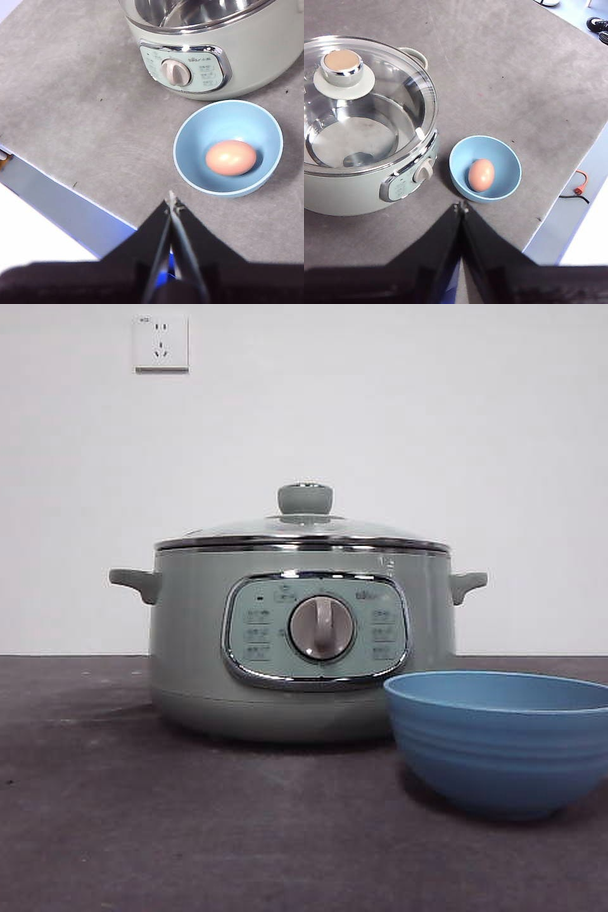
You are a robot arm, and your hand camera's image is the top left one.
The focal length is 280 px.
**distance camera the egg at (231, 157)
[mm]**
About 327 mm.

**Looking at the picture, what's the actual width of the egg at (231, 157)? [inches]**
I'd put it at 1.6 in.

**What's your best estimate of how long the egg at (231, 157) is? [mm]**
Around 59 mm long.

